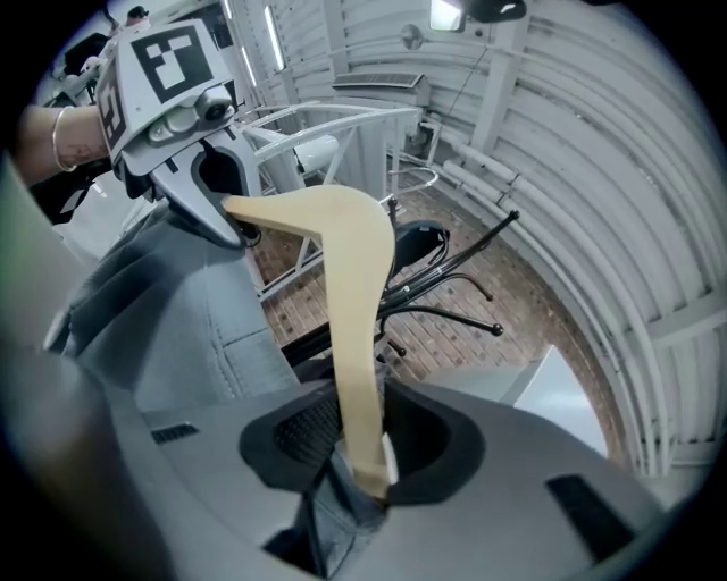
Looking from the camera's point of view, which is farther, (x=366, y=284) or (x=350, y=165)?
(x=350, y=165)

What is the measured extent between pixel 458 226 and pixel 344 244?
128.3 centimetres

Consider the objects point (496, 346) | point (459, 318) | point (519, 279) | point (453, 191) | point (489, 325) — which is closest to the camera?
point (489, 325)

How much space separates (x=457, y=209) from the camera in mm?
1170

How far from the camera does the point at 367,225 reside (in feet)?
0.316

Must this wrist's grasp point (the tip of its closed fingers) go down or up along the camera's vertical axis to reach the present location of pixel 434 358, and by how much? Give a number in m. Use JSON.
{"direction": "down", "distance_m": 0.271}

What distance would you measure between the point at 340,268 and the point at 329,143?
2.979 feet

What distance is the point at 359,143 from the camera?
2.424 feet

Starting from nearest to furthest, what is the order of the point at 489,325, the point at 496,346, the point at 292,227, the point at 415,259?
1. the point at 292,227
2. the point at 489,325
3. the point at 415,259
4. the point at 496,346

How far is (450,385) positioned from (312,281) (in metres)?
0.831

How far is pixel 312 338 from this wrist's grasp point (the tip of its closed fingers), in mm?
268

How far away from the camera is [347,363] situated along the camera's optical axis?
97mm

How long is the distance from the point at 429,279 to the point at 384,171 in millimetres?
697

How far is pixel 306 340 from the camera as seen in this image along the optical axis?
348 mm

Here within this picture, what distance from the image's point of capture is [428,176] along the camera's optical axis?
1345mm

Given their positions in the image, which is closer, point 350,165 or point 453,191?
point 350,165

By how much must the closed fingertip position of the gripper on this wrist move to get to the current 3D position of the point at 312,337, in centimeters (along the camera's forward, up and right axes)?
(24.4, -4.7, -10.2)

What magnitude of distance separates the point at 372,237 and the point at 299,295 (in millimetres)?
915

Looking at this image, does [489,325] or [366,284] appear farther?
[489,325]

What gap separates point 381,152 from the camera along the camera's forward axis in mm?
679

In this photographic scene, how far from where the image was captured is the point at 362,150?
2.500 ft

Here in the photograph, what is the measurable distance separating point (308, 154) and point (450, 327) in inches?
42.69

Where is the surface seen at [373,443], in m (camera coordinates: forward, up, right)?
(0.083, -0.091, 0.005)

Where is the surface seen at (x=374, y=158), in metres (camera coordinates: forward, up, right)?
(0.742, 0.672, 0.051)

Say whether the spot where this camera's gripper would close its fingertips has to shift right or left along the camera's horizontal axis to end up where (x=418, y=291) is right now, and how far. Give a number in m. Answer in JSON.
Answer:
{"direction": "right", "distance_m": 0.130}

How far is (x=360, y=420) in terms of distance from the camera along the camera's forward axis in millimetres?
87

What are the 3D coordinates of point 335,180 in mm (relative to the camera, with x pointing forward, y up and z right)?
(1248, 895, -232)
